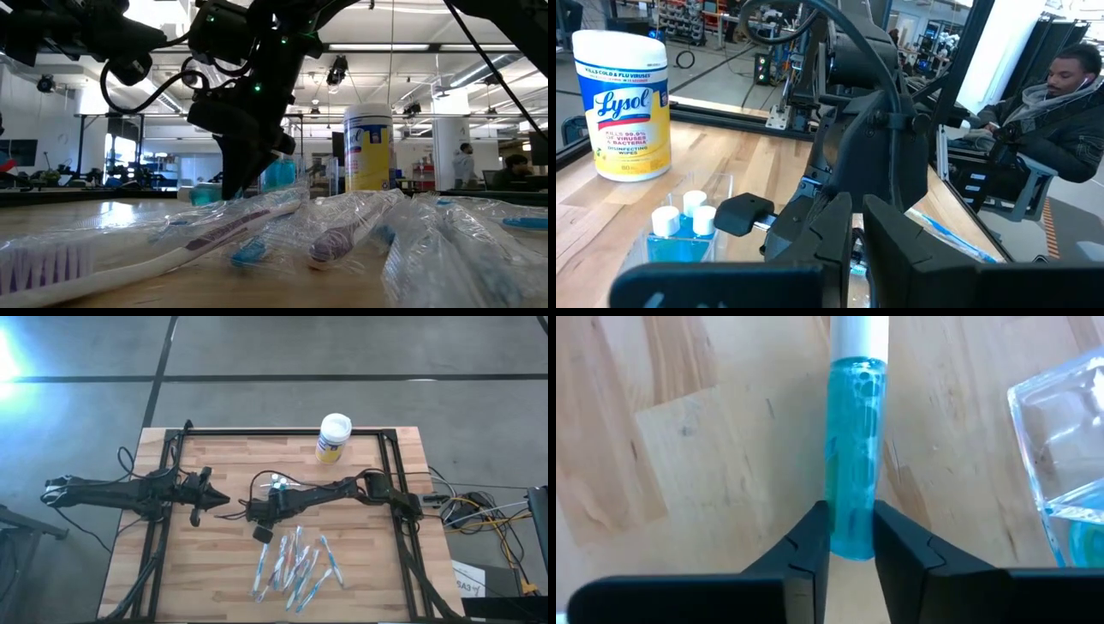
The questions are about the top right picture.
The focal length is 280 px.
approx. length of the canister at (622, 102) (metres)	0.22
